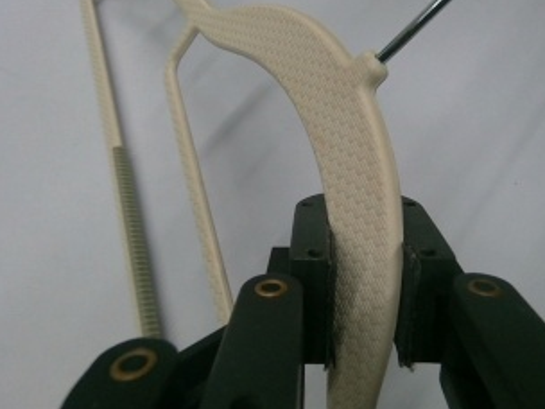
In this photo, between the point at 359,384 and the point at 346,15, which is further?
the point at 346,15

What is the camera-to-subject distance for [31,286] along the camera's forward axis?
17.5 centimetres

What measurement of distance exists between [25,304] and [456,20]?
233mm

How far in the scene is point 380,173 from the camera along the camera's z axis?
71mm

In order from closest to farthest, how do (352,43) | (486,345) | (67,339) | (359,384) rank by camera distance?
1. (486,345)
2. (359,384)
3. (67,339)
4. (352,43)

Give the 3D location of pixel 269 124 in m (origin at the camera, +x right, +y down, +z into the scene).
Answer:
(-0.001, -0.037, 0.182)

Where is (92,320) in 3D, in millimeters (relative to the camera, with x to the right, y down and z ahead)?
(-70, 46, 162)

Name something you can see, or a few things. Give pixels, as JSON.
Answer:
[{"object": "hanger", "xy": [357, 169]}]

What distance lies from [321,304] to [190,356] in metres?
0.026

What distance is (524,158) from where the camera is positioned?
0.482 feet

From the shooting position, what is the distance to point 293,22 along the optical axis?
86 millimetres

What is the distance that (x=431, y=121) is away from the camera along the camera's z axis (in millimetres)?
164

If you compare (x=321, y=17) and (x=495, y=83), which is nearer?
(x=495, y=83)

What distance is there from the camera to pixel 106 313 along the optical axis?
6.36 inches

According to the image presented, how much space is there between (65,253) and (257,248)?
0.279ft

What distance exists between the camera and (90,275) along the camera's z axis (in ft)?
0.558

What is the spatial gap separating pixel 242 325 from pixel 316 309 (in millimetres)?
18

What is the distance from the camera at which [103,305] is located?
16.3 cm
